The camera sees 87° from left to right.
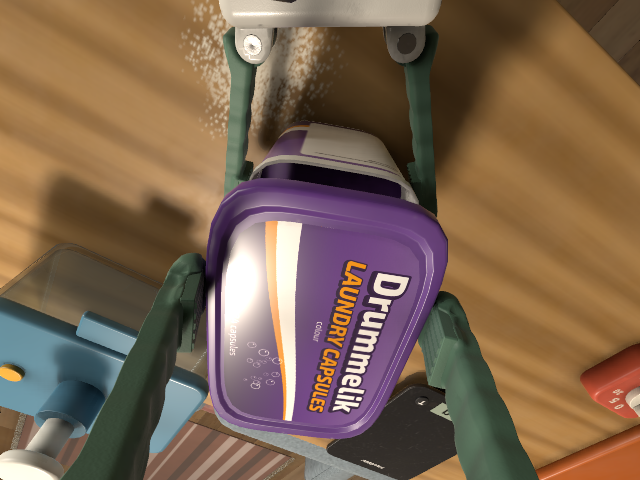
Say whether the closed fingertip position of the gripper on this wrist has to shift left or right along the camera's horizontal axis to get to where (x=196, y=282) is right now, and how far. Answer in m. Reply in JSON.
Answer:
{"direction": "left", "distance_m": 0.052}

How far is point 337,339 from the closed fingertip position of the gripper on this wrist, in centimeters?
2.4

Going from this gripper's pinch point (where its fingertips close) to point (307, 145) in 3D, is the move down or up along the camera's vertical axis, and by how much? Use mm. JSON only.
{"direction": "up", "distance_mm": 89}

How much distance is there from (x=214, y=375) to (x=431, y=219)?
0.151 meters

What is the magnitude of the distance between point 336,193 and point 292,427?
0.566 ft

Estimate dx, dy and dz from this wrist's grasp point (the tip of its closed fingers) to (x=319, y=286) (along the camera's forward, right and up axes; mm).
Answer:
(-15, 1, 10)

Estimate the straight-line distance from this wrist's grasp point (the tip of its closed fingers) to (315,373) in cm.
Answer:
5.0

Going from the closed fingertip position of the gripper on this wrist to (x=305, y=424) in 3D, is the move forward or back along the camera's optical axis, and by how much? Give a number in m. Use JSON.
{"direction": "forward", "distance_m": 0.050}

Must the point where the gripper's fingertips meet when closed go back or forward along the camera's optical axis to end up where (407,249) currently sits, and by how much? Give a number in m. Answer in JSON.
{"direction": "back", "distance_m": 0.028}

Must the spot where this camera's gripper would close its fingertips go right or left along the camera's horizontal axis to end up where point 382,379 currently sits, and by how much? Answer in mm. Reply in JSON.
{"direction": "right", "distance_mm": 38}

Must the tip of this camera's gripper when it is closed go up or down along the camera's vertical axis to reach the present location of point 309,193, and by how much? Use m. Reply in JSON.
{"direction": "up", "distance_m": 0.050}

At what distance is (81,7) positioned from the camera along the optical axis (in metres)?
0.237

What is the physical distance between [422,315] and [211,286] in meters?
0.103

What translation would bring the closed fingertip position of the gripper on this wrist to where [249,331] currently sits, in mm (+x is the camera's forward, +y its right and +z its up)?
(3, -36, -17)

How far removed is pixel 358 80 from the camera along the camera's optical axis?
10.05 inches

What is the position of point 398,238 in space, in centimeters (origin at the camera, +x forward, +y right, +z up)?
(14.3, 3.4, 0.1)

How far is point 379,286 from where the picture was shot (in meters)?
0.157

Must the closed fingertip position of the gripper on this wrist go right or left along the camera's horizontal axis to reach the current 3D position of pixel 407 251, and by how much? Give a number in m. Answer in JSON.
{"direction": "right", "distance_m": 0.040}

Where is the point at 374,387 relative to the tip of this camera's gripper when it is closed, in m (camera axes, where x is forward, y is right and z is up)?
(0.025, 0.034, -0.056)

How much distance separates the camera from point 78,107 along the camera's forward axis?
0.274m
